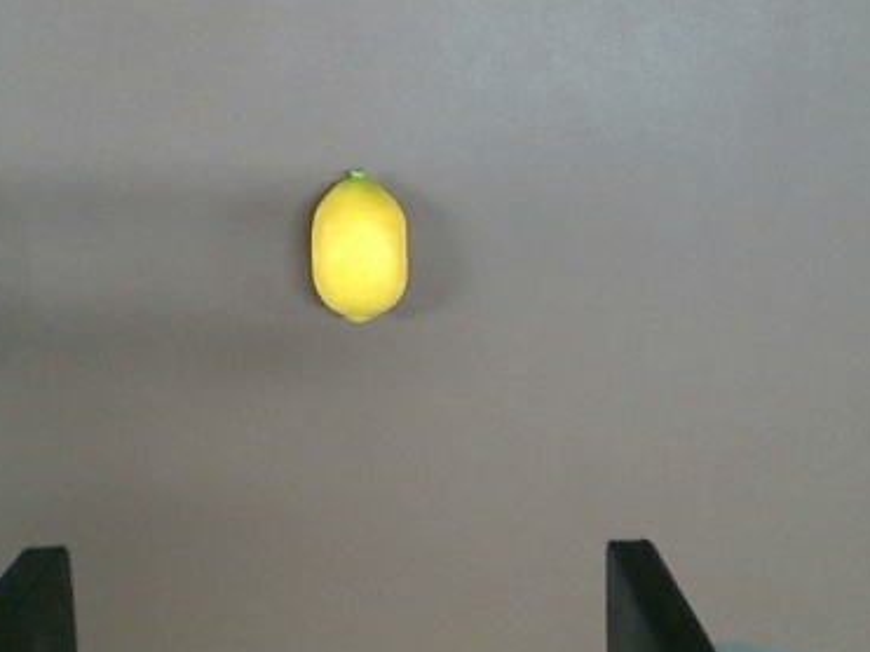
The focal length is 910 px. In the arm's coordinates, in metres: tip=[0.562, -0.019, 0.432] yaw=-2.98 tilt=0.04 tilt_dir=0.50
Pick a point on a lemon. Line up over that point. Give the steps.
Lemon: pixel (357, 219)
Spot straight below the gripper: (399, 245)
Gap right in the picture: about -0.024 m
Gap up in the picture: about 0.016 m
Picture right, in the arm's axes = (cos(yaw), sin(yaw)) = (cos(-2.98), sin(-2.98)) = (-0.987, -0.161)
Picture up, in the arm's axes = (-sin(yaw), cos(yaw)) = (0.161, -0.987)
Move = gap right * picture right + gap up * picture up = -0.024 * (-0.987, -0.161) + 0.016 * (0.161, -0.987) = (0.026, -0.012) m
New position = tip + move = (0.562, -0.019) + (0.026, -0.012) = (0.588, -0.031) m
Length of the move = sqrt(0.026^2 + (-0.012)^2) = 0.029 m
Lined up before the move (within 0.02 m)? 0.029 >= 0.02, so no
